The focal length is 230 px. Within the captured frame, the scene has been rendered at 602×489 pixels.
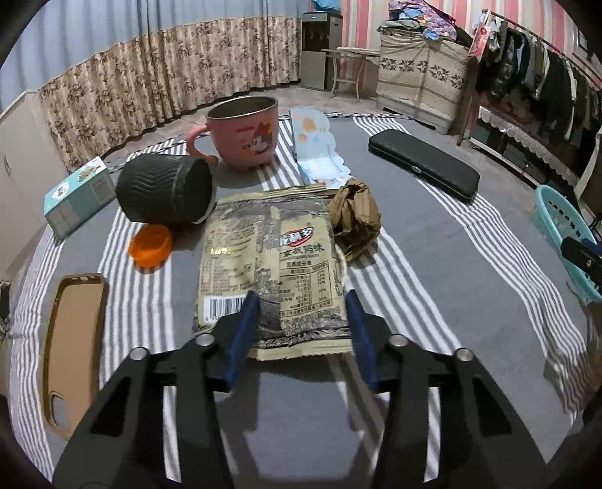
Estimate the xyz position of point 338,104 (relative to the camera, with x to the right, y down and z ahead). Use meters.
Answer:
(0.351, -1.274, 1.918)

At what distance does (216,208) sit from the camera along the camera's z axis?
17.6cm

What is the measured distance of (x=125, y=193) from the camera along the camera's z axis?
0.479ft

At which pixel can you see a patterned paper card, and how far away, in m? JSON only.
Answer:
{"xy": [316, 143], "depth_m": 0.262}

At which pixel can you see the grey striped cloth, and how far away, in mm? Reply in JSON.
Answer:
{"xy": [433, 263], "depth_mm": 165}

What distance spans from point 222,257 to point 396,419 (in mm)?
128

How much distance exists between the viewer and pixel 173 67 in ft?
4.663

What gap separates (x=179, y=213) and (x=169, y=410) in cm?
13.6

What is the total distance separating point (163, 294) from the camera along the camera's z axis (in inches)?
5.65

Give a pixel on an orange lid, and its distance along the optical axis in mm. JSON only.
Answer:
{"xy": [151, 245], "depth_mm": 167}

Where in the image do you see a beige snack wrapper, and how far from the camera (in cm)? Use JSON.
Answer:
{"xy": [271, 263], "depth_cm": 13.3}

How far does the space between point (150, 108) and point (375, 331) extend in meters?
2.314

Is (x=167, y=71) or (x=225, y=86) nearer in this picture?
(x=167, y=71)

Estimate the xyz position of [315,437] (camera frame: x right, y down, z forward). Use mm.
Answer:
(7, 104, 89)

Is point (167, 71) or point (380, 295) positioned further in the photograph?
point (167, 71)

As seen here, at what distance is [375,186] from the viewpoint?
22.9 centimetres

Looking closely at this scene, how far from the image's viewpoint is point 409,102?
162.3cm

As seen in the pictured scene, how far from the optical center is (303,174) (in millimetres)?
228

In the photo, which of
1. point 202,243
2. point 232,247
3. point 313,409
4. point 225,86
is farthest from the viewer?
point 225,86

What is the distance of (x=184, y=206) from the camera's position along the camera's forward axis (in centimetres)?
15.6

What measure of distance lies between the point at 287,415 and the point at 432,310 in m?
0.116

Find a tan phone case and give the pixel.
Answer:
(75, 350)

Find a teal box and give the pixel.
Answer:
(75,196)
